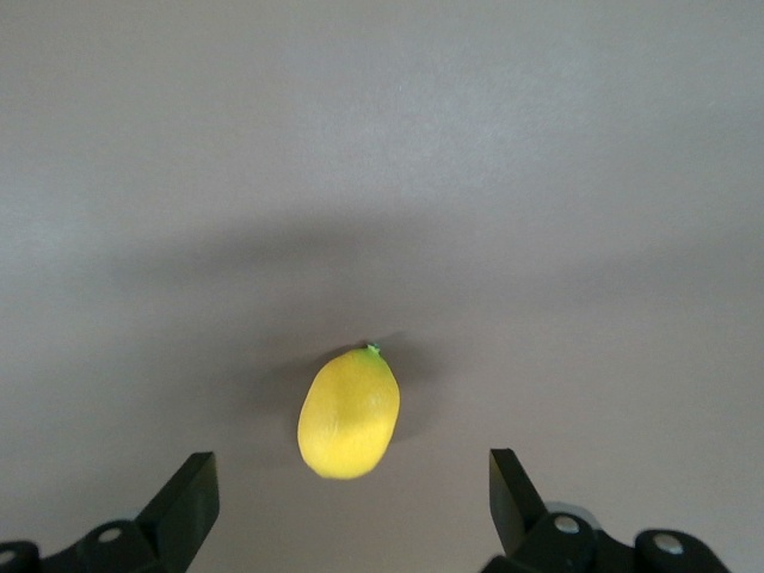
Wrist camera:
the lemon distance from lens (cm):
28.7
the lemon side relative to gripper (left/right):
left
